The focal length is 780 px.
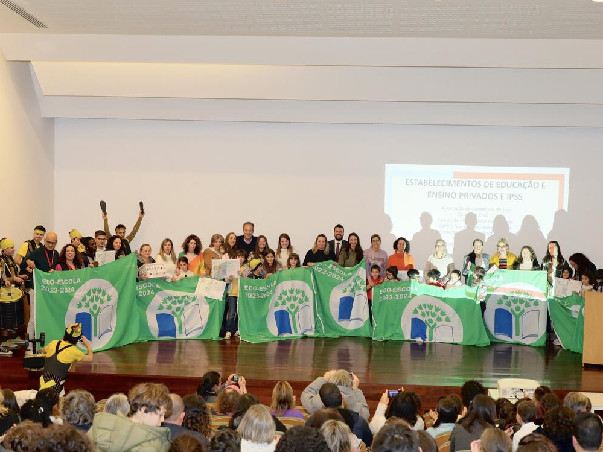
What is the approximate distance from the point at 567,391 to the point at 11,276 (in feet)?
22.4

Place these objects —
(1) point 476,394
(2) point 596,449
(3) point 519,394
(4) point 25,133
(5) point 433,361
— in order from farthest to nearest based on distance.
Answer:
(4) point 25,133 → (5) point 433,361 → (3) point 519,394 → (1) point 476,394 → (2) point 596,449

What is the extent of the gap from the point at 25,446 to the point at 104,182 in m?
9.71

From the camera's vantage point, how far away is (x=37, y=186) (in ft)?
40.7

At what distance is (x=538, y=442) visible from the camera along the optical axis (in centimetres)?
354

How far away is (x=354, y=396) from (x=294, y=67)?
7068mm

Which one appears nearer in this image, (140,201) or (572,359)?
(572,359)

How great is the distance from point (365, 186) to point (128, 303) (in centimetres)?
504

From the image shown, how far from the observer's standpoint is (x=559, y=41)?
31.2 feet

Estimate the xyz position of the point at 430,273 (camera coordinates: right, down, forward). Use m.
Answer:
(1.90, 0.70, 11.53)

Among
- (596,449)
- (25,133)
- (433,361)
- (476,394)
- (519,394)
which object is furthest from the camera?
(25,133)

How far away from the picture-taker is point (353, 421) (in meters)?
5.33

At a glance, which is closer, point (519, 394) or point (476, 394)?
point (476, 394)

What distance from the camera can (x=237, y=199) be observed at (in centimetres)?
1337

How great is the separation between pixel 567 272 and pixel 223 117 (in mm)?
5961

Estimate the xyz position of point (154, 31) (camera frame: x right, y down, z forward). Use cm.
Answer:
(-173, -230, 912)

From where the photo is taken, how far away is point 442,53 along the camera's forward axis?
9586 millimetres

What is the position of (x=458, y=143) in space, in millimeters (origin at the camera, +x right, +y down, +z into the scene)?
(2666, -1395, 13306)

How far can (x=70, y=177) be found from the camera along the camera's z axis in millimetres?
13295

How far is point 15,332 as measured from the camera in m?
10.3

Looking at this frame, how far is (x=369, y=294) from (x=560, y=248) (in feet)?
13.6

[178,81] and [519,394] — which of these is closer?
[519,394]

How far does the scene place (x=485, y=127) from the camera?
1328cm
